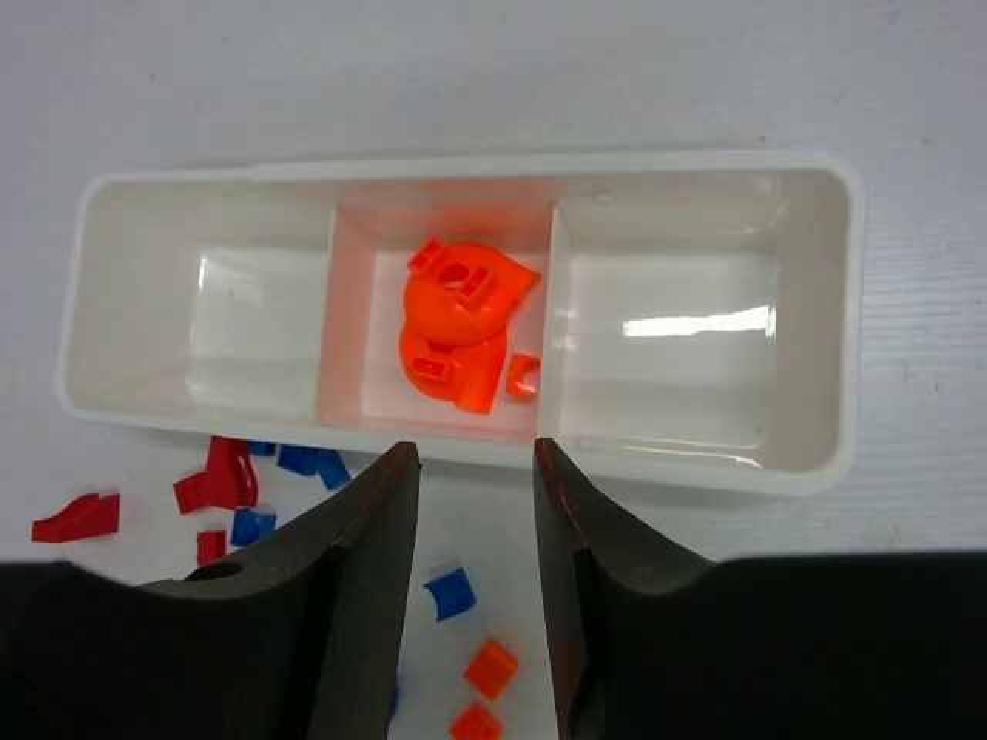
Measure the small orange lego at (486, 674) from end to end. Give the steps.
True size ≈ 1.9 cm
Edge pixels: (476, 689), (506, 649)
Size in pixels = √((506 - 476)² + (689 - 649)²) = 50 px
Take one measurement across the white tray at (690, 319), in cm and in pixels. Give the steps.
True size ≈ 9.8 cm
Edge pixels: (453, 460), (470, 158)
Size in pixels = √((470 - 453)² + (460 - 158)²) = 302 px
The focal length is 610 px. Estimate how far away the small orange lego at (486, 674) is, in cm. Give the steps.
Distance from the camera = focal length × true size / size in pixels = 610 × 1.9 / 50 = 23.2 cm
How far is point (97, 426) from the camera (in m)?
0.305
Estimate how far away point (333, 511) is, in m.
0.098
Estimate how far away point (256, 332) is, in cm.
28.4
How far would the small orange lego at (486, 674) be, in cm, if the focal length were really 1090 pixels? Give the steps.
Distance from the camera = focal length × true size / size in pixels = 1090 × 1.9 / 50 = 41.4 cm
